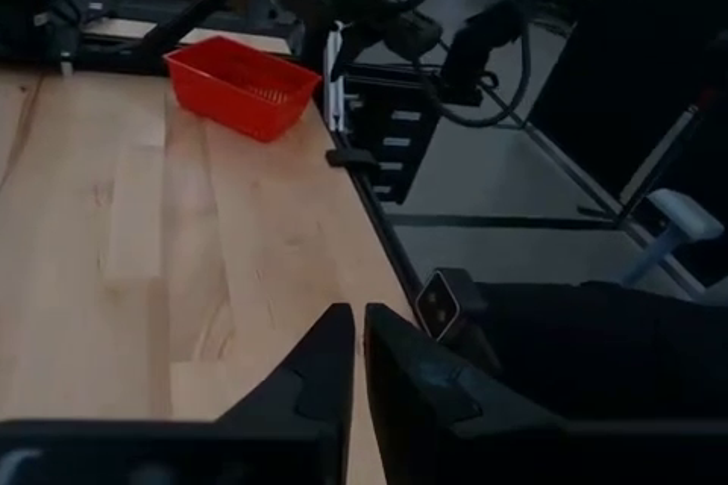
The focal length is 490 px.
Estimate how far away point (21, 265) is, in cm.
36.5
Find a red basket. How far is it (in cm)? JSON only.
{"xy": [249, 73], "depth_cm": 63.3}
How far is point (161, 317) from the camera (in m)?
0.359
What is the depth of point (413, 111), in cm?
75.7
